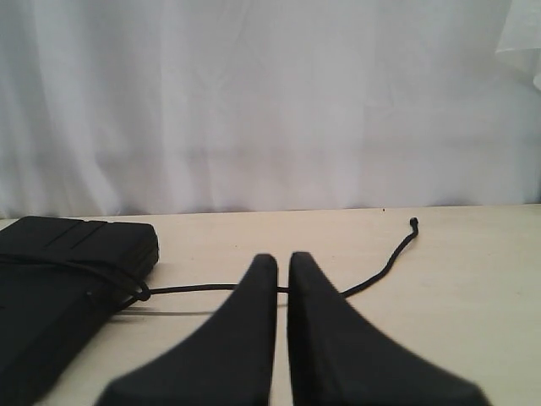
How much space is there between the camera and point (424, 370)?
0.06 metres

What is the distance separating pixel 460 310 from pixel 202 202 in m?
0.45

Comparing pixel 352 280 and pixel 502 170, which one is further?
pixel 502 170

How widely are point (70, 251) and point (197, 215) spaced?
28.1cm

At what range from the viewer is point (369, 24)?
0.63 metres

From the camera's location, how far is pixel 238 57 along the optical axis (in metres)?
0.65

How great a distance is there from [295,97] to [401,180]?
0.768 feet

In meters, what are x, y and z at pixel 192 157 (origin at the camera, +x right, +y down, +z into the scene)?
(-0.134, -0.050, 0.723)

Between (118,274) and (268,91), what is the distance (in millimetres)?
362

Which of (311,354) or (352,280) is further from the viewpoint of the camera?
(352,280)

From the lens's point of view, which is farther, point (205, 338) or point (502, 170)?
point (502, 170)

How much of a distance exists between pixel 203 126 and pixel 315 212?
245mm

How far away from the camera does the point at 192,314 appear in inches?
19.13

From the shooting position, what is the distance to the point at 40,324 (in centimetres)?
38.4

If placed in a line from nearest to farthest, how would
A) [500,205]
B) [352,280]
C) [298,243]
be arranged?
[352,280]
[298,243]
[500,205]

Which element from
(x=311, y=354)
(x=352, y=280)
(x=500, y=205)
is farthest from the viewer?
(x=500, y=205)

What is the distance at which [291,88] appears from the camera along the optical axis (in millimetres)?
667

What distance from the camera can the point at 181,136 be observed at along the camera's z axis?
70.9 cm

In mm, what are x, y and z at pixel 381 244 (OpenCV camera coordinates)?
(165, 86, 616)

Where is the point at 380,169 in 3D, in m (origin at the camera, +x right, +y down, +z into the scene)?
(0.190, -0.029, 0.715)

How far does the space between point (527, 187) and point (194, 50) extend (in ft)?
1.97

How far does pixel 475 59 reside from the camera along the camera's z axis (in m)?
0.64

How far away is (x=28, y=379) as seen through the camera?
355 millimetres
